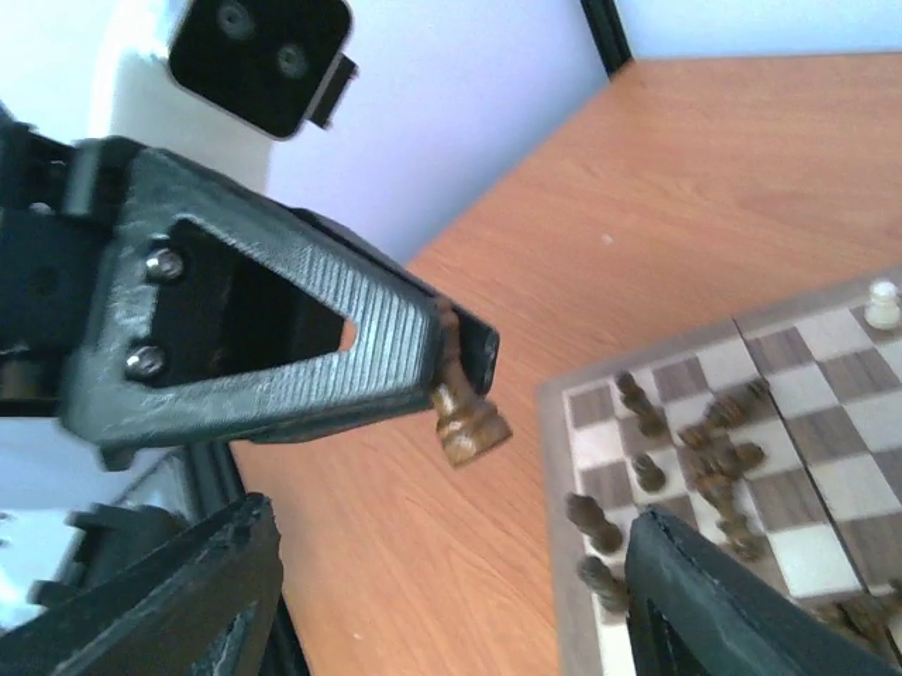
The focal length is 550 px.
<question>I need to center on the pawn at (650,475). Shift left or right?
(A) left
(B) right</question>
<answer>B</answer>
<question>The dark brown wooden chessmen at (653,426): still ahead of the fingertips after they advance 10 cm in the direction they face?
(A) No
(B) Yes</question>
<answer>B</answer>
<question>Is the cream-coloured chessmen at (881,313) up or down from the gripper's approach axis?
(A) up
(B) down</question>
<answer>B</answer>
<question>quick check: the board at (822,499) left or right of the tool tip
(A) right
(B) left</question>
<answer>A</answer>
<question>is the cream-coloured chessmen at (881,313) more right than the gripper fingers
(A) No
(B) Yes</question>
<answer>B</answer>
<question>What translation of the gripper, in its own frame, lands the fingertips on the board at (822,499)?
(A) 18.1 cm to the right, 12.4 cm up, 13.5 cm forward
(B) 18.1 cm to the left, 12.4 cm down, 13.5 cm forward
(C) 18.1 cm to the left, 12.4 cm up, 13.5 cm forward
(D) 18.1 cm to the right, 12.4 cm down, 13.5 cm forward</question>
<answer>D</answer>
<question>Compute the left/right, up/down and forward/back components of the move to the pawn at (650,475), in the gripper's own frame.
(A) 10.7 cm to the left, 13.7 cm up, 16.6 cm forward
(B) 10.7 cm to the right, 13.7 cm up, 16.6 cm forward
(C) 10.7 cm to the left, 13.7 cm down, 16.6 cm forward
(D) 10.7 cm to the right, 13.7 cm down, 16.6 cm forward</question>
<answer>D</answer>
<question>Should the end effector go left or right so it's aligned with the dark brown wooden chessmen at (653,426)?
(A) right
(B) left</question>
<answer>A</answer>
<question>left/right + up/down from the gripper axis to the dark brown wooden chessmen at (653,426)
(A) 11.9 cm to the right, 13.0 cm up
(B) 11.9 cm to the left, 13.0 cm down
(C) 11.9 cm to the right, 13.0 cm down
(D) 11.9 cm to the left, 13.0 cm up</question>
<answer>C</answer>
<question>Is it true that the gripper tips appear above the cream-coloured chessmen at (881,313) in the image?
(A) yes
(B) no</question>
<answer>B</answer>
